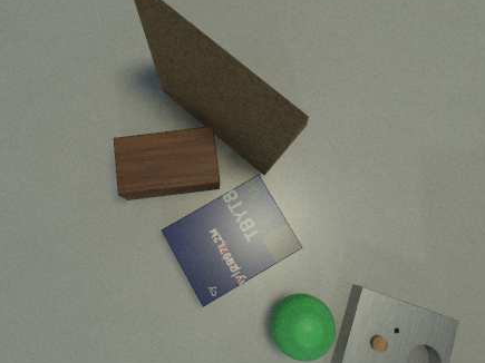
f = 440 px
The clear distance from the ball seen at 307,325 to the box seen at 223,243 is 3.0 cm.
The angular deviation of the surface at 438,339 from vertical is 90 degrees.
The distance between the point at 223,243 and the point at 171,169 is 8.5 cm.
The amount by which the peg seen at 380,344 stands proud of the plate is 0.8 cm.
